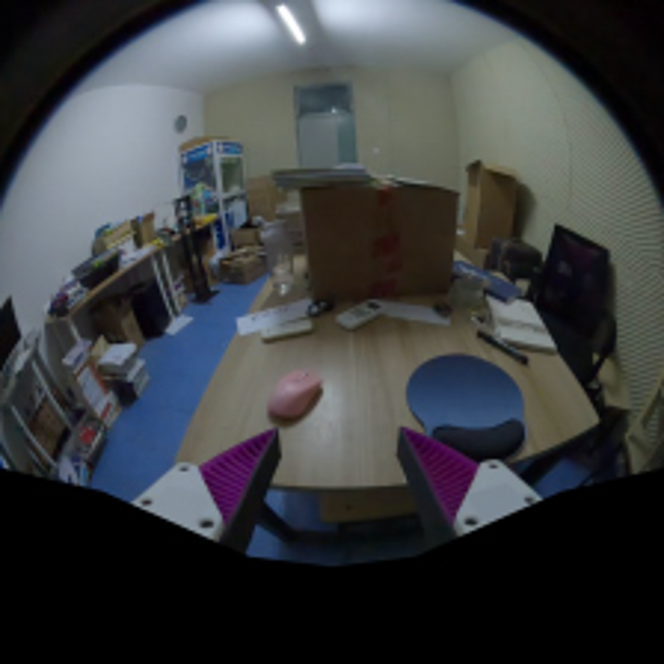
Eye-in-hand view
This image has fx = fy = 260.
Question: please estimate depth for the point at (333,220)
I need it in centimetres.
Answer: 59

Question: Estimate the true distance between the point at (333,220) and the point at (259,167). I need it in centimetres.
Answer: 361

Question: Which is closer: the point at (120,244), the point at (158,419)?
Answer: point at (158,419)

Question: Please determine whether the point at (333,164) is closer to the camera than the point at (137,303).
Answer: No

Question: Estimate the real-world distance between the point at (158,419) and the point at (120,244). I need it in centimetres.
Answer: 164

Question: Please report the distance between the lens and the point at (259,167). I need it in centimetres.
Answer: 323

Question: the depth at the point at (185,197) in centimetres?
Answer: 203

